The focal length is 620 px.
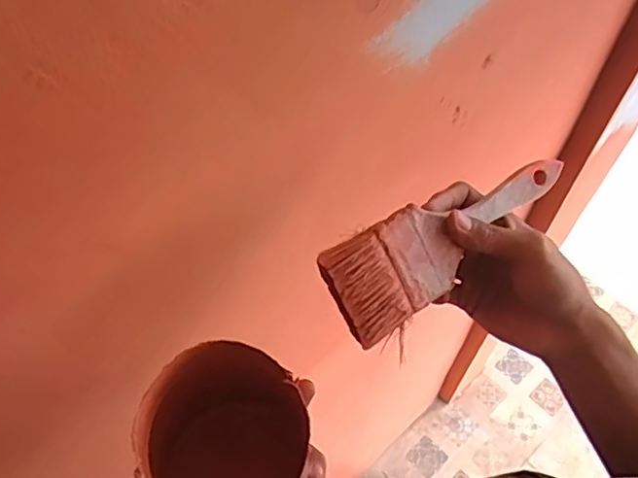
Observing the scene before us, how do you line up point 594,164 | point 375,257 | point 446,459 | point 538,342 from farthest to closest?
point 446,459 → point 594,164 → point 538,342 → point 375,257

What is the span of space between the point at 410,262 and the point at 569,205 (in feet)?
3.93

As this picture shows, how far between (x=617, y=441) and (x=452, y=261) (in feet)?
0.57

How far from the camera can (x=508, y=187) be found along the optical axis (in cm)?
42.6

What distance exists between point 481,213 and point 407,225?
61 millimetres

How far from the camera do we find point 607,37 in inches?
36.92

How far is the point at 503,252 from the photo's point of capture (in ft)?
1.33

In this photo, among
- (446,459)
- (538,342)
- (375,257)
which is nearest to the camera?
(375,257)

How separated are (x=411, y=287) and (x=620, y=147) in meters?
1.07

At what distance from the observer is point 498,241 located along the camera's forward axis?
1.308 ft

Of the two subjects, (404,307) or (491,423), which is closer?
(404,307)

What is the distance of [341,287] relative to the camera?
0.37 m

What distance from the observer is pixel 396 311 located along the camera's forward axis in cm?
38.2

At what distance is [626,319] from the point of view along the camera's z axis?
2.42m

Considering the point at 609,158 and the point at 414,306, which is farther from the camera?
the point at 609,158

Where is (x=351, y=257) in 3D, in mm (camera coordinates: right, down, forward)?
(20, 12, 373)

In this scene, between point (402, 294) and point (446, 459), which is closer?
point (402, 294)

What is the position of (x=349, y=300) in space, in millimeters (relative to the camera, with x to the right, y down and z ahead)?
(19, 37, 370)

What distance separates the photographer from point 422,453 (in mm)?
2108

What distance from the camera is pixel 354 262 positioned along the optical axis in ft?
1.23

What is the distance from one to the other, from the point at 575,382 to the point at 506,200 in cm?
13.6

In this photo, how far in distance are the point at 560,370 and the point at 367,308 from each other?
0.16m

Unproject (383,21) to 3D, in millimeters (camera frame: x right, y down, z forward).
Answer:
(47, -158, 446)
